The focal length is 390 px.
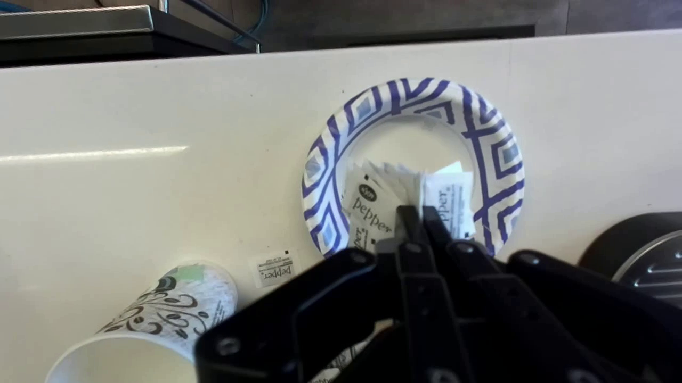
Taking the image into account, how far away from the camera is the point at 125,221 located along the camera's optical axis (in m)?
0.295

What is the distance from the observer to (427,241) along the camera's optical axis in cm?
13.8

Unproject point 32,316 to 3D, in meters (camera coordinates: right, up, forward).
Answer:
(-0.248, -0.099, 0.311)

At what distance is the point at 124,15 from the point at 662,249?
442 mm

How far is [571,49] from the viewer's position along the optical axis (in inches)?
11.33

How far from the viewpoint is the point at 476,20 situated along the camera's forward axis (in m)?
1.114

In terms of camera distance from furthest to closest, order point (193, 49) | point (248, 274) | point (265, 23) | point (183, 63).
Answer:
point (265, 23)
point (193, 49)
point (248, 274)
point (183, 63)

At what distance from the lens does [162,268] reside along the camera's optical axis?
306mm

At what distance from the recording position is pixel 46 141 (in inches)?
11.10

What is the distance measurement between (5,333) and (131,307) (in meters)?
0.173

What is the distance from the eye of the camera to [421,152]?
291 mm

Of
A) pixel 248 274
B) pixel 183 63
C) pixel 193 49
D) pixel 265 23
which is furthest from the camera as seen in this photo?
pixel 265 23

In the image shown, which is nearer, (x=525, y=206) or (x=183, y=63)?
(x=183, y=63)

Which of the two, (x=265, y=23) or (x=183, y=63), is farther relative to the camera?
(x=265, y=23)

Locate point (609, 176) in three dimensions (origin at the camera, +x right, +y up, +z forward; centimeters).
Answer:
(21.2, 1.3, 31.3)

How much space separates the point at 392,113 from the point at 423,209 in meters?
0.126

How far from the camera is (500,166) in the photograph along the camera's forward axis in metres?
0.273

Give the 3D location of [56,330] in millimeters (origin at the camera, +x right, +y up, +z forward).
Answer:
(-232, -111, 316)

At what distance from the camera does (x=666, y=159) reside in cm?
31.3

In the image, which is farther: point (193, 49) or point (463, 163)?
point (193, 49)

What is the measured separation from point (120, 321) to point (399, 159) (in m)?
0.204

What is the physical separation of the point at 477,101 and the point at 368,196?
0.381 feet

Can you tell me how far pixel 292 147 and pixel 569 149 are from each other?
21.5 cm
